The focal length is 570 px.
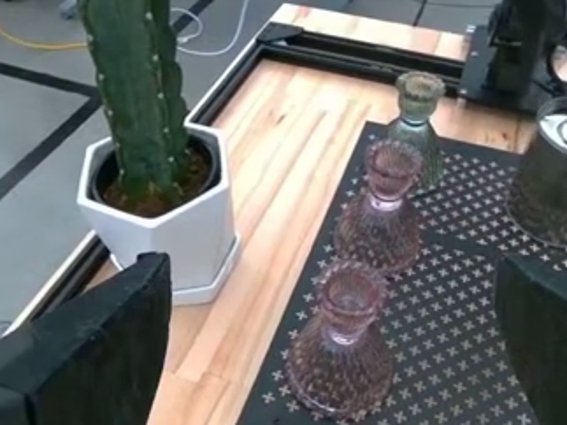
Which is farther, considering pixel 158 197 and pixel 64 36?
pixel 64 36

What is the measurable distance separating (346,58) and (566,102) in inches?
18.84

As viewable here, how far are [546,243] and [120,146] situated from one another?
353 millimetres

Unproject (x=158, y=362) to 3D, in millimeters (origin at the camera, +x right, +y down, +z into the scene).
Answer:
(-21, 26, 99)

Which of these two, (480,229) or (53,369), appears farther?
(480,229)

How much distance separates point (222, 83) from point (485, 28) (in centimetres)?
42.5

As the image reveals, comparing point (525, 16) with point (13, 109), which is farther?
point (13, 109)

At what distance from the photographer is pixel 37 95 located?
227.9 cm

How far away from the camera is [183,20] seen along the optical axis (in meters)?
2.676

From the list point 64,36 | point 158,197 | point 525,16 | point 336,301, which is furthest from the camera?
point 64,36

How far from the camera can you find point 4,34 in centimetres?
261.8

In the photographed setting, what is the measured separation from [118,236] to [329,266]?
7.50 inches

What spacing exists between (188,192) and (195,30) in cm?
228.3

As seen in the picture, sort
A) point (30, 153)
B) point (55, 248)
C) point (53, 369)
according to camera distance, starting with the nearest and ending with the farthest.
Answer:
point (53, 369)
point (55, 248)
point (30, 153)

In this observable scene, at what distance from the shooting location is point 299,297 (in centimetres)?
41.3

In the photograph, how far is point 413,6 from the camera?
2763 mm

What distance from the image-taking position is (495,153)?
0.521 meters

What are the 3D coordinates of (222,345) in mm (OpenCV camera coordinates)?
(-58, 124, 542)

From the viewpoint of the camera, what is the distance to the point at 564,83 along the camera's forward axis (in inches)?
31.00

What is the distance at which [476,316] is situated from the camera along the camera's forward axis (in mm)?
402

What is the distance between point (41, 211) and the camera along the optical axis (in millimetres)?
1844

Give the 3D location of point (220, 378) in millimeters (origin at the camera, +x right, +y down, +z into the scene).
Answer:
(-57, 148, 518)

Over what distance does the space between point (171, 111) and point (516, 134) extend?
497mm
